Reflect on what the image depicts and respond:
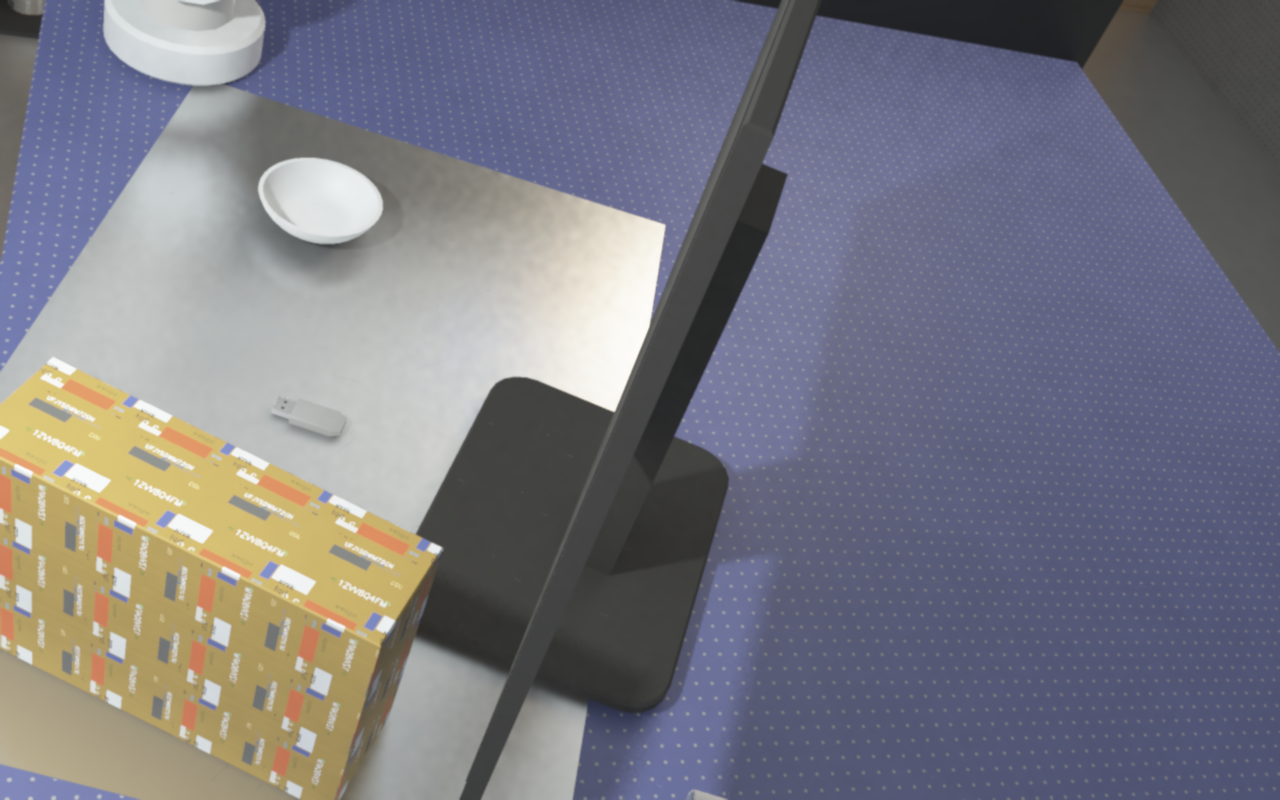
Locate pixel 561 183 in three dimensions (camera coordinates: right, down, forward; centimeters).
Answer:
(-6.3, -17.4, 111.4)

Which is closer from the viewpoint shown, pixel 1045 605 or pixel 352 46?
pixel 1045 605

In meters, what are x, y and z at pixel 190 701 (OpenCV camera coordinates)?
(-0.216, 0.145, 0.665)

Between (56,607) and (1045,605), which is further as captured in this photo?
(1045,605)

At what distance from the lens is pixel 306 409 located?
857 mm

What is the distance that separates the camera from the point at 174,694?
0.67m

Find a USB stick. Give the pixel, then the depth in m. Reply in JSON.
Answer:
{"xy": [310, 416], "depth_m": 0.854}

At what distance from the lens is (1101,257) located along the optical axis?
1.29 meters

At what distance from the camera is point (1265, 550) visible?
3.466ft

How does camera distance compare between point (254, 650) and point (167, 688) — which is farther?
point (167, 688)

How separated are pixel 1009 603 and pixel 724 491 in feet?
0.69

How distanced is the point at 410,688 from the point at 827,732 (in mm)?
246

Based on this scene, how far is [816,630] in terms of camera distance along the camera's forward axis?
2.843ft

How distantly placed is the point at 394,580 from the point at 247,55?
0.60 metres

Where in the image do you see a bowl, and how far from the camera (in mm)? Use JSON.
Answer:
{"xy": [320, 200], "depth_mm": 1003}

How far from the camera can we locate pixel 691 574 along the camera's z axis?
85.3 cm

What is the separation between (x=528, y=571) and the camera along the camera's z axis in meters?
0.82

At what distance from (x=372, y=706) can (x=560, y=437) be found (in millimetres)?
287

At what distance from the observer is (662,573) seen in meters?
0.85
